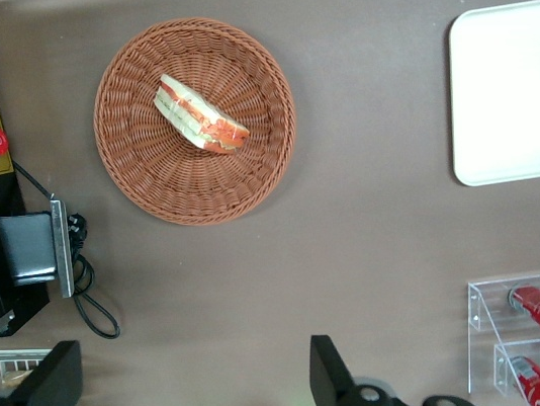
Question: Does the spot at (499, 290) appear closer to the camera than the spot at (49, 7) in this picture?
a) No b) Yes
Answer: a) No

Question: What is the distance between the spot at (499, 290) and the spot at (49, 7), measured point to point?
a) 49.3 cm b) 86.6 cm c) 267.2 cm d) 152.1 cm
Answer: b) 86.6 cm

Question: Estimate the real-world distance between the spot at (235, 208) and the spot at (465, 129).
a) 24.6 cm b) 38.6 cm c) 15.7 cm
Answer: b) 38.6 cm

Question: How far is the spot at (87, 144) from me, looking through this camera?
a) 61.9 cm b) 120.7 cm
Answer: a) 61.9 cm

